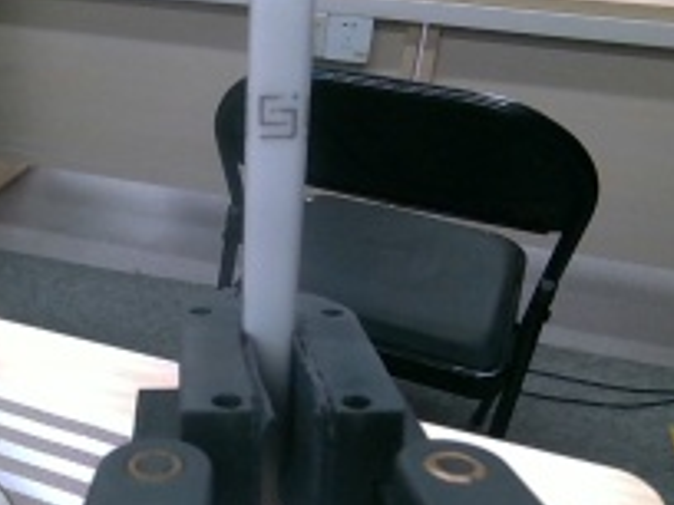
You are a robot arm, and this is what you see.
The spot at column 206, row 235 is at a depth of 1.99 metres.
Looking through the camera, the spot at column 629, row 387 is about 1.63 metres away.
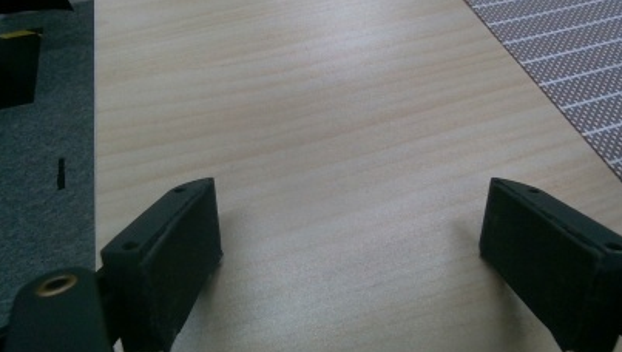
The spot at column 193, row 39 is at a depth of 0.15 metres.
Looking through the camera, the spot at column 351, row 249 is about 0.10 metres away.
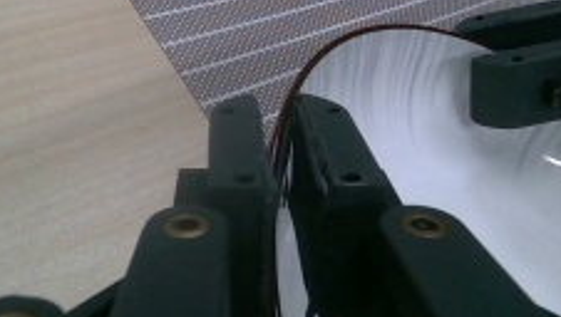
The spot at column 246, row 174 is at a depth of 0.08 metres.
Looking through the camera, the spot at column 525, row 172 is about 0.20 metres away.
